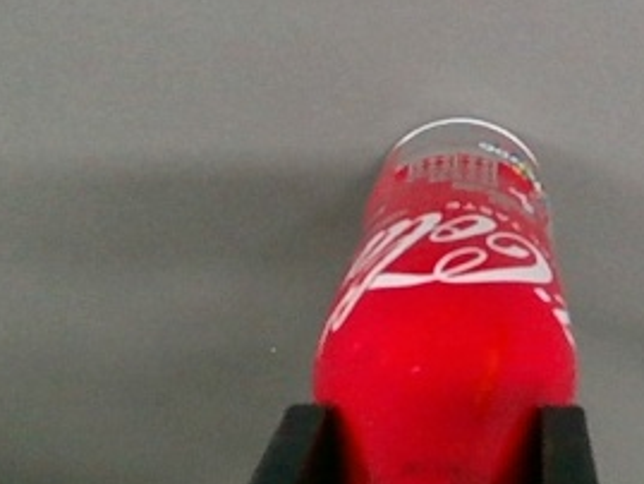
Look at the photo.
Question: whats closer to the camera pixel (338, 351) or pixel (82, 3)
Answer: pixel (338, 351)

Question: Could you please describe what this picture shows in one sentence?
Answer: A red container with white script lettering sits between two dark gripper fingers against a plain grey surface.

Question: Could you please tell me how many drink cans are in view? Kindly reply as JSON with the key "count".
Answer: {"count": 1}

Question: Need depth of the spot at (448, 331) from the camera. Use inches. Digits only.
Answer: 6.1

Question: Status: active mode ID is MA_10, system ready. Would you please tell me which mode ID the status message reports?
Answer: The reported mode ID is MA_10.

